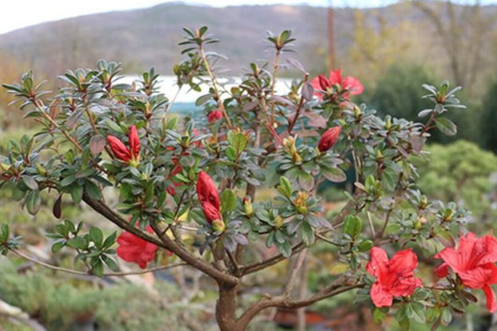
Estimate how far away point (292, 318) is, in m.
3.902
